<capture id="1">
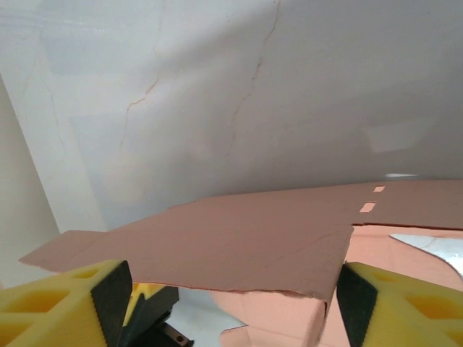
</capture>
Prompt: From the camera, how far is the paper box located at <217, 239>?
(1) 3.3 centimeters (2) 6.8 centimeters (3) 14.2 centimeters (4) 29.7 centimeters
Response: 3

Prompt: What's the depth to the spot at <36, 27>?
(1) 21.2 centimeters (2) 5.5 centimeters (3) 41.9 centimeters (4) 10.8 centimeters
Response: 3

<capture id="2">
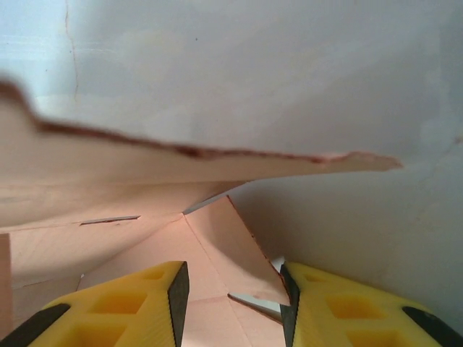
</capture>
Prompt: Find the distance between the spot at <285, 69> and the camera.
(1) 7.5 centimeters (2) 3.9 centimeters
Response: 1

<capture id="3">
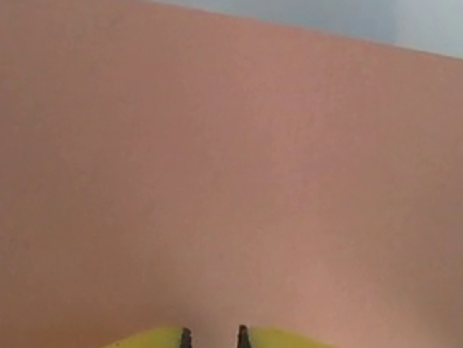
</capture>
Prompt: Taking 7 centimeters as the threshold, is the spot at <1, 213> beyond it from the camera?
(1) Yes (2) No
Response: 1

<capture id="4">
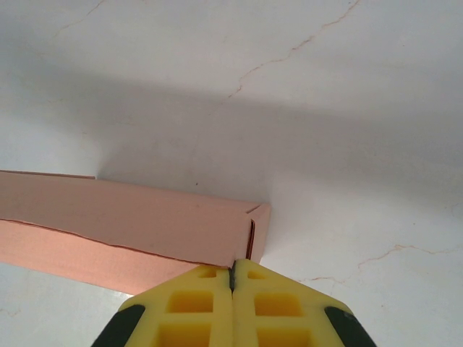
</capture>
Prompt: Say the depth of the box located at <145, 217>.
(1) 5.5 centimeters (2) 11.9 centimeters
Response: 2

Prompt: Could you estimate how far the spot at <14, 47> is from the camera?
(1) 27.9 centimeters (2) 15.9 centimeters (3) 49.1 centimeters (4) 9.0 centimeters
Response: 1

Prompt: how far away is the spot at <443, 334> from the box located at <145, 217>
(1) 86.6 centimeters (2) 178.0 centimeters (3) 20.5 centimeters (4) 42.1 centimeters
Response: 3

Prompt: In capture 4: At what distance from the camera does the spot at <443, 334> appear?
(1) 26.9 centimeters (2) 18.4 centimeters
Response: 2

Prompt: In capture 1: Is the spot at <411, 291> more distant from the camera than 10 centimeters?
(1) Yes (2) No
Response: 2

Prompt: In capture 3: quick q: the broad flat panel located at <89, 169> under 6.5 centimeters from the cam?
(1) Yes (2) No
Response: 2

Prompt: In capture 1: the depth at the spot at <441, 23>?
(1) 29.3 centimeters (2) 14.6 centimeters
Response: 2

